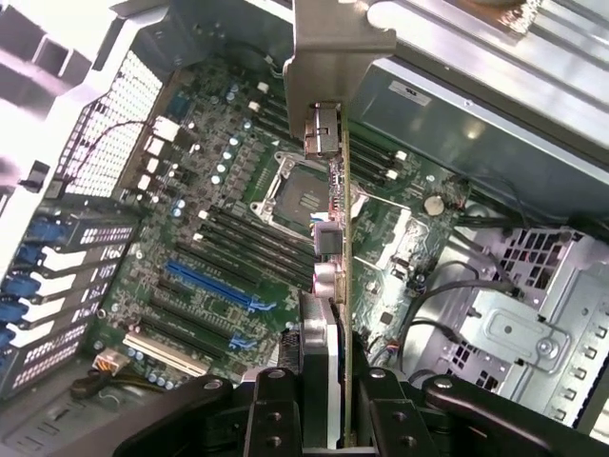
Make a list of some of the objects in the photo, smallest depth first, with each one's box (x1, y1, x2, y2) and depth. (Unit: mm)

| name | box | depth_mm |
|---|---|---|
| black cable | [565, 214, 609, 243] | 309 |
| black cable | [69, 369, 166, 399] | 322 |
| black cable | [225, 40, 283, 79] | 345 |
| black cable | [452, 230, 512, 284] | 366 |
| black cable | [398, 280, 514, 371] | 370 |
| black cable | [407, 368, 438, 385] | 371 |
| black cable | [456, 215, 524, 228] | 388 |
| black cable | [411, 319, 461, 344] | 390 |

